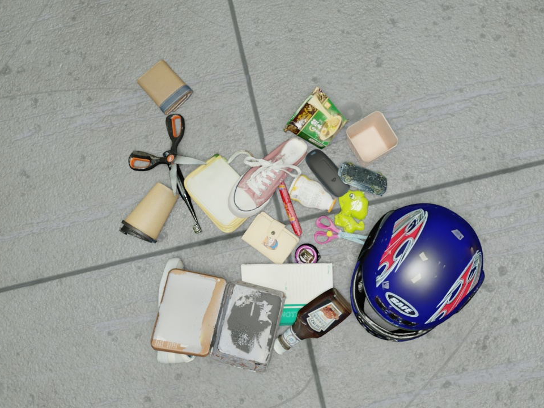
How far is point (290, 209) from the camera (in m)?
1.217
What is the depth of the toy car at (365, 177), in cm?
119.7
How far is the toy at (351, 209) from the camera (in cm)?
120.9
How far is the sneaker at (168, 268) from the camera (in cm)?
119.0
